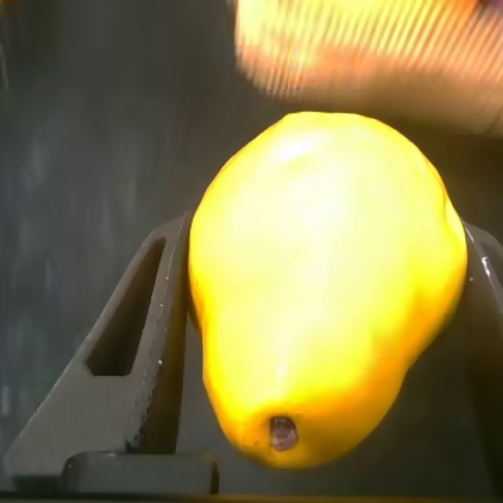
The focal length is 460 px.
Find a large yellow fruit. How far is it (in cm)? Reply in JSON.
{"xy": [326, 245], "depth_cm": 8.9}
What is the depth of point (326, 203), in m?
0.09
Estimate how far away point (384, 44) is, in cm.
15.7
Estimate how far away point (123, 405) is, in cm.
7.7
